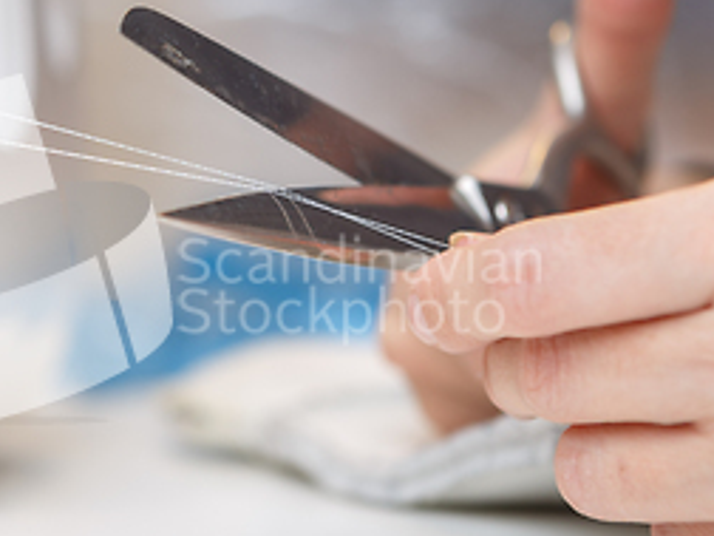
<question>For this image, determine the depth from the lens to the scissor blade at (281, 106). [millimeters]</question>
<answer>341 millimeters.</answer>
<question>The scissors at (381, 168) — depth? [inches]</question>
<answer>14.2 inches.</answer>
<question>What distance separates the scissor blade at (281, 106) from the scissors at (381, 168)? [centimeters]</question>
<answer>3.4 centimeters.</answer>
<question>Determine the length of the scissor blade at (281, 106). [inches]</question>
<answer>3.3 inches.</answer>
